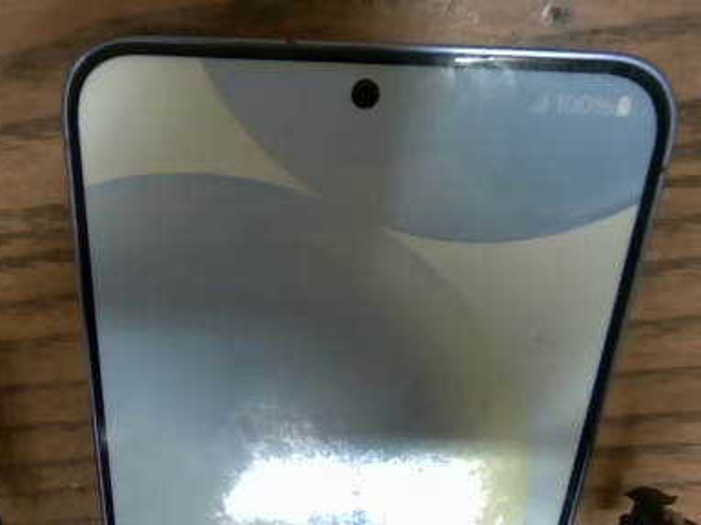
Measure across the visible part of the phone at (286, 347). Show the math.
Real size ≈ 7.4 cm
Endpoints: (88, 347), (614, 347)
Apparent size = 614 − 88 = 526 px
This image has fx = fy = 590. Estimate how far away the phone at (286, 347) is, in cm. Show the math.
Distance = focal length × real size / apparent size = 590 × 7.4 / 526 = 8.3 cm
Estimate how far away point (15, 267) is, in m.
0.089
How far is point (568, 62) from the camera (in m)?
0.069
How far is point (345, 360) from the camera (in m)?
0.085
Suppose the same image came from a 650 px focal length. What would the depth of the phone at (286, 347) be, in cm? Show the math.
Distance = focal length × real size / apparent size = 650 × 7.4 / 526 = 9.1 cm
